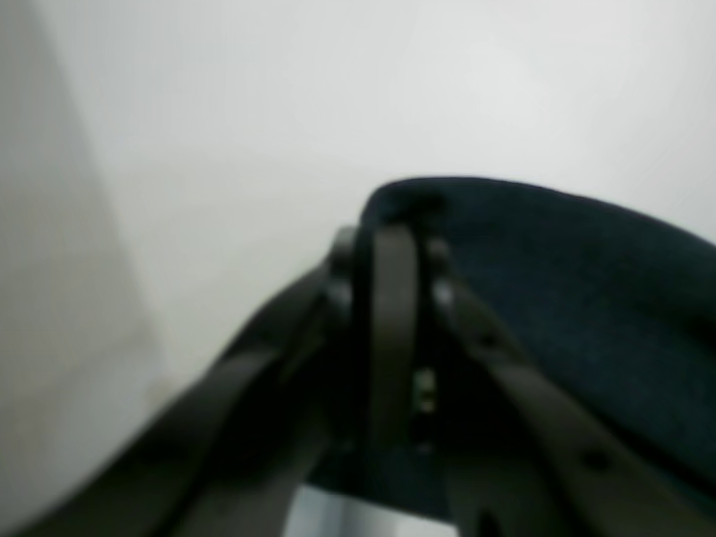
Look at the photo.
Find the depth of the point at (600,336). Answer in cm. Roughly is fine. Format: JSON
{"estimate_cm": 12}
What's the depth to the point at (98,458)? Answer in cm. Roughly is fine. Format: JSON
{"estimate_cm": 14}
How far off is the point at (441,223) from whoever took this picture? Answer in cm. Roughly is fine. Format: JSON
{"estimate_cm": 13}
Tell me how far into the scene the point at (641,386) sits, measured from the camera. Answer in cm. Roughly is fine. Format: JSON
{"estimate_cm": 12}
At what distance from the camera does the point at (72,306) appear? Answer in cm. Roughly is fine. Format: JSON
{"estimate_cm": 14}
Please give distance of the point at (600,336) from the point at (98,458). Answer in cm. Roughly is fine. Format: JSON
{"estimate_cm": 13}
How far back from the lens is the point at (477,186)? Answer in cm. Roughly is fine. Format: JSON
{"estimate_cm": 13}
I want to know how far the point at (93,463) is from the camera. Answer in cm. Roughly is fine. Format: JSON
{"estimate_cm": 14}
